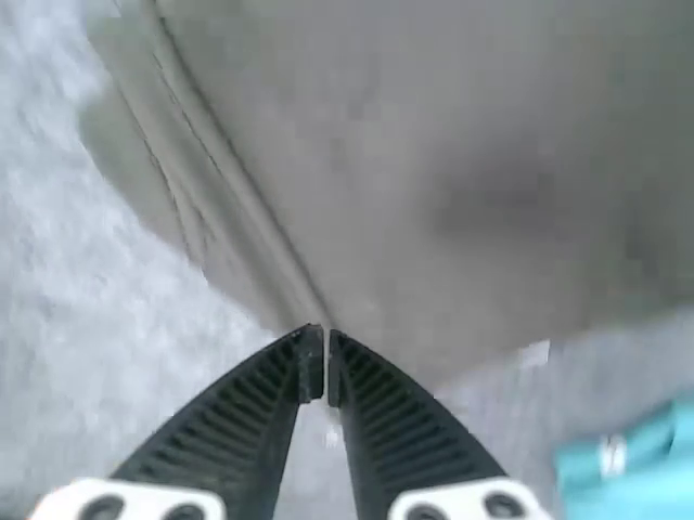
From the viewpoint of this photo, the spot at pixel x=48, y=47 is 0.16 m away.
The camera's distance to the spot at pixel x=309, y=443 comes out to 0.22 m.
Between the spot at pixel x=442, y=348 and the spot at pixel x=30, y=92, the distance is 0.18 m.
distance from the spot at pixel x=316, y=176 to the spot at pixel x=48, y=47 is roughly 0.10 m
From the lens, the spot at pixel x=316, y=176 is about 0.18 m away.
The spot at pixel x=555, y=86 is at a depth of 0.16 m.
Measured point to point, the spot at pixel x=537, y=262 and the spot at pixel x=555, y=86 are 0.06 m apart.
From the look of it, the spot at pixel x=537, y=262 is 0.19 m from the camera.
